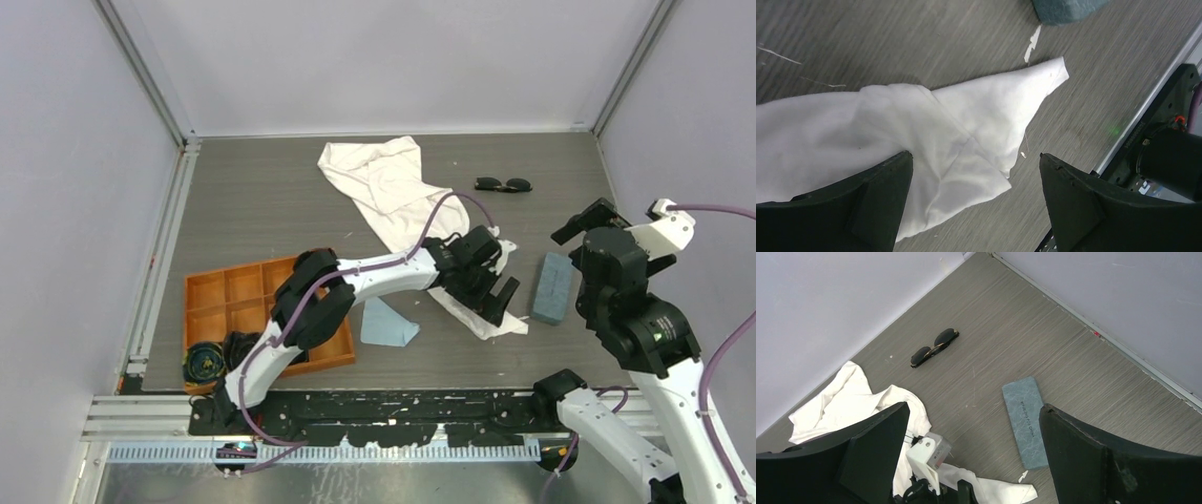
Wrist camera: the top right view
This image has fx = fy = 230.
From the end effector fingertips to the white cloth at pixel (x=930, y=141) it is 31 mm.
